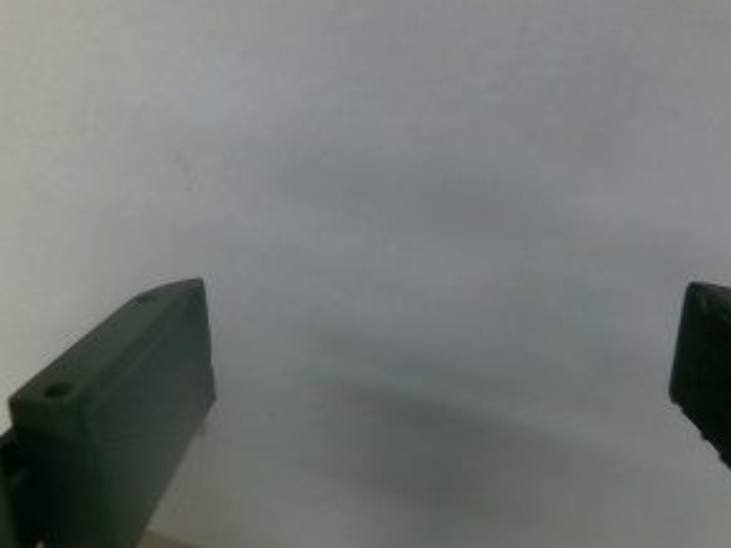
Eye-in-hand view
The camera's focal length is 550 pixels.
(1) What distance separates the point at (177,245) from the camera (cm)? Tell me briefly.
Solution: The point at (177,245) sits 14.9 centimetres from the camera.
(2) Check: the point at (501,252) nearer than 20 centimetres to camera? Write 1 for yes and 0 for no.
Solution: 1
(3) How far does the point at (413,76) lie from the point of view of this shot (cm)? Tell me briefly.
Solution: The scene depth at the point at (413,76) is 13.4 centimetres.
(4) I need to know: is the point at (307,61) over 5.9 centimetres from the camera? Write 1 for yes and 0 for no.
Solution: 1
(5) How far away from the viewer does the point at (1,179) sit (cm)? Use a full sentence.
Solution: The range from the camera to the point at (1,179) is 14.8 centimetres.
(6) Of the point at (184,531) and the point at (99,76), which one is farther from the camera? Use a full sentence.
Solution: Looking at the point at (99,76) and the point at (184,531), the one further back is the point at (184,531).
